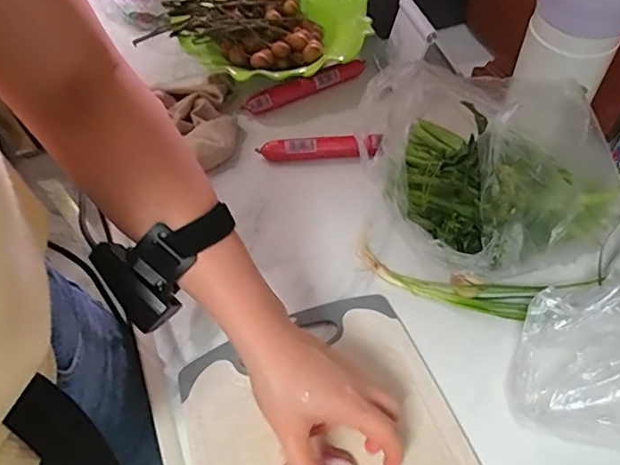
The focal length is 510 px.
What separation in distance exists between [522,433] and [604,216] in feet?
0.75

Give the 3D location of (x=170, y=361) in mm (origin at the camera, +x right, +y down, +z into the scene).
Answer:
(-124, 117, 470)

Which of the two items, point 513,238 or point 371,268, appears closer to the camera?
point 513,238

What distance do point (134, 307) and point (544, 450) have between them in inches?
13.22

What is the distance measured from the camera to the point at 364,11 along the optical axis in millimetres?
720

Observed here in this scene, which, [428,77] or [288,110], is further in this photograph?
[288,110]

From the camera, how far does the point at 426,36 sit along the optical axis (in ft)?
2.02

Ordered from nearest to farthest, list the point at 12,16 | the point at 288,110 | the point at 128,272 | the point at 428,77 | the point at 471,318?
the point at 12,16 < the point at 128,272 < the point at 471,318 < the point at 428,77 < the point at 288,110

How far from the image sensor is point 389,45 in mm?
686

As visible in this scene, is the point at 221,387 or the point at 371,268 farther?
the point at 371,268

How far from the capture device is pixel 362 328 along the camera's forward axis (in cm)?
46.7

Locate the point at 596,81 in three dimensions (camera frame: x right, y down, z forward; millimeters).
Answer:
(278, -147, 473)

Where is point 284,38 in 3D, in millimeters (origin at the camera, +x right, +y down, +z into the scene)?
(-30, -248, 671)

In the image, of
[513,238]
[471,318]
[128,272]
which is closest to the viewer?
[128,272]

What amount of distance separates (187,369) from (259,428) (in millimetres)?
87

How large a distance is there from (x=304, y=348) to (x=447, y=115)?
339 millimetres

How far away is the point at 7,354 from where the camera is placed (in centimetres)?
25.3

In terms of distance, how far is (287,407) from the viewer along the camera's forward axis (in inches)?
13.53

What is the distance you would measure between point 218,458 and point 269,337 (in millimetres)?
129

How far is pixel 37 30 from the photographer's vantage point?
0.30 m

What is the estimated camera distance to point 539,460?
384 millimetres

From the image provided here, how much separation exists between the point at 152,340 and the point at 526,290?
34.8cm

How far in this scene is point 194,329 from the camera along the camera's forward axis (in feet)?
1.60
